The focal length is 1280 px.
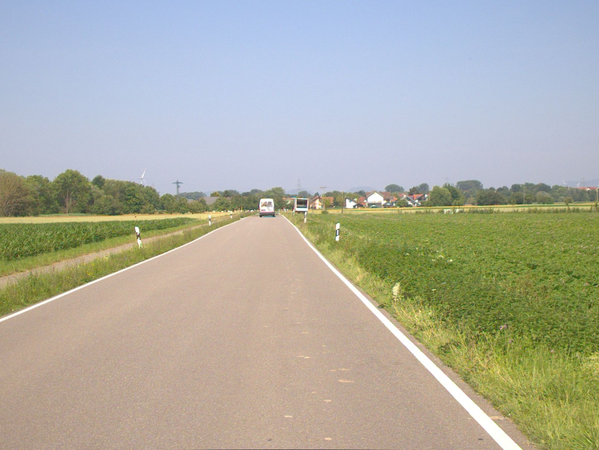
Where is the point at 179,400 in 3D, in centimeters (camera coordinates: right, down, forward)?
(-95, 137, 1014)

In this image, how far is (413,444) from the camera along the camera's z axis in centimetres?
829

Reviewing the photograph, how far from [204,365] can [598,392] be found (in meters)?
4.35

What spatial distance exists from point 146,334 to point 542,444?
8.19 m

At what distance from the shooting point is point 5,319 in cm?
1925

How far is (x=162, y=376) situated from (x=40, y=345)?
3833 millimetres

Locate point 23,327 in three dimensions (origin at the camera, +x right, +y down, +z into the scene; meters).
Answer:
(-3.79, 1.39, 17.59)

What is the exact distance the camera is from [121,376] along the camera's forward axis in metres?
11.6

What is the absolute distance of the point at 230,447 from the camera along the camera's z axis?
816 cm

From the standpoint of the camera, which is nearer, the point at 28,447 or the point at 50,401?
the point at 28,447

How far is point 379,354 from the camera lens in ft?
43.5

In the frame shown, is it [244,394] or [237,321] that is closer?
[244,394]

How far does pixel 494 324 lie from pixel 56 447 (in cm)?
570

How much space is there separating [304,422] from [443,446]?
119cm

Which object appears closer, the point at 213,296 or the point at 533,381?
the point at 533,381

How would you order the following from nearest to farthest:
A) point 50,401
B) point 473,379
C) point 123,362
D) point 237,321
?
point 50,401
point 473,379
point 123,362
point 237,321

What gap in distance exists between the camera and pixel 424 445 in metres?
8.29

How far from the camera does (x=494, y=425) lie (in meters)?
9.06

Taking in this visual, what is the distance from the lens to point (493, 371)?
1135 centimetres

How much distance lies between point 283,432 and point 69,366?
4.56m

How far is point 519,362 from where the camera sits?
1120 cm

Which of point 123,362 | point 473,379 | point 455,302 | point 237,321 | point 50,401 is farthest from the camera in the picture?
point 237,321

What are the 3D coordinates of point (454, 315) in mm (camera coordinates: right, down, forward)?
(1841, 1070, 15255)
